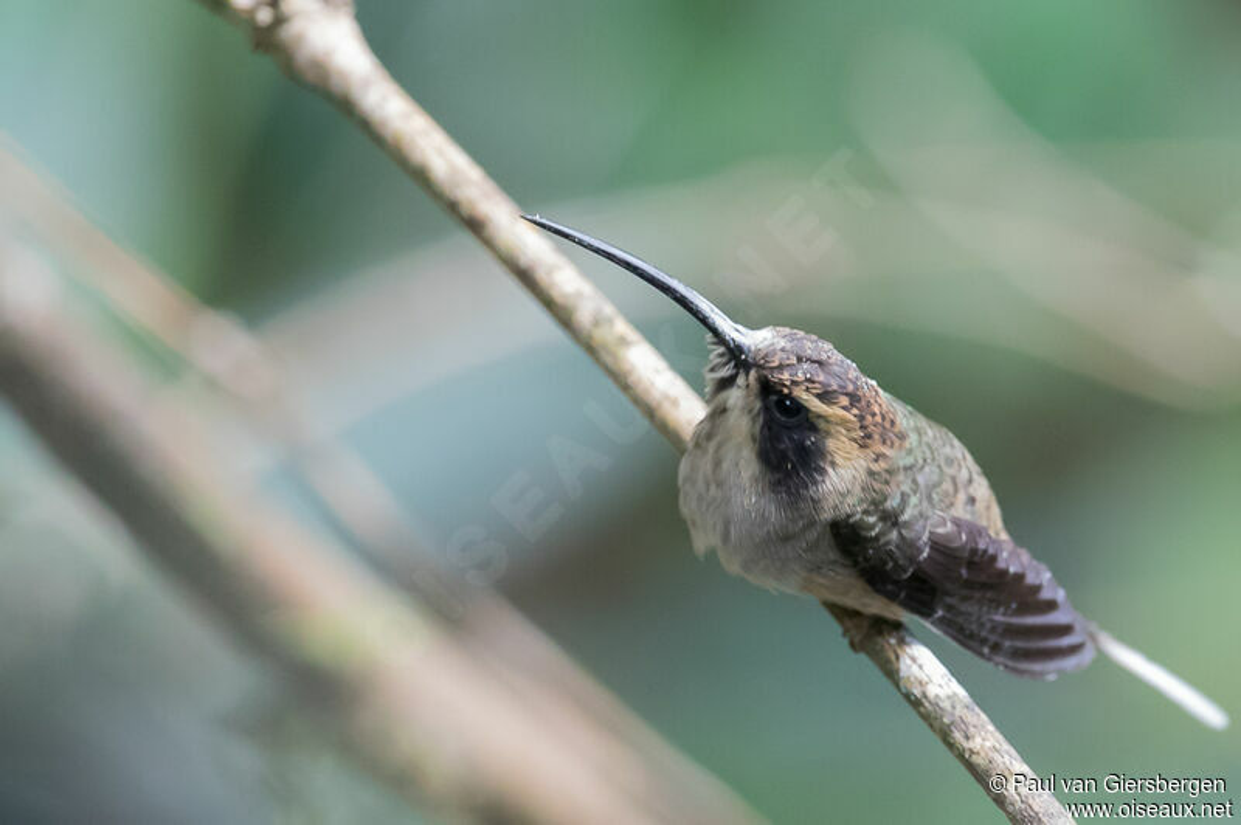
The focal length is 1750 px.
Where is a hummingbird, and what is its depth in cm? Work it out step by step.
Position in the image: (864, 501)
Edge pixels: (523, 216), (1224, 724)
Apparent span = √((1224 − 523)² + (724 − 216)²) = 866 px
Actual span ≈ 10.5 cm
Depth = focal length × actual span / apparent span = 1750 × 10.5 / 866 = 21.2 cm
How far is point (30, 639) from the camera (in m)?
0.306
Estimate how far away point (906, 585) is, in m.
0.212
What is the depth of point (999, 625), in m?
0.220
